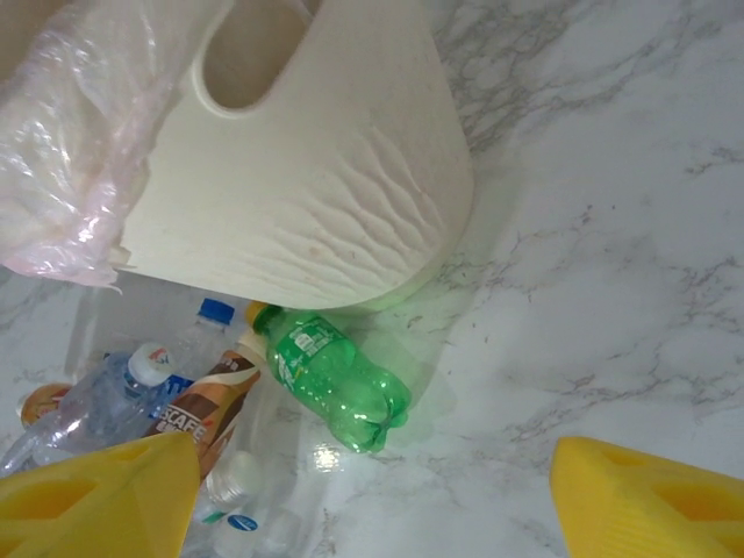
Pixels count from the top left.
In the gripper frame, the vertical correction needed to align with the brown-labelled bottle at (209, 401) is 0.162 meters down.
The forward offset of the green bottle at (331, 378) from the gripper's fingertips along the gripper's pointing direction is 0.199 meters.
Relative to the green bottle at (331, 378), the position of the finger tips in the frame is lower.
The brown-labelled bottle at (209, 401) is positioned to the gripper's left.
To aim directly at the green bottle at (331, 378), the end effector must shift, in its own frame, down.
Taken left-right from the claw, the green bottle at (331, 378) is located 0.031 meters to the left.
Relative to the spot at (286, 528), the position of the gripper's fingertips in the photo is higher.
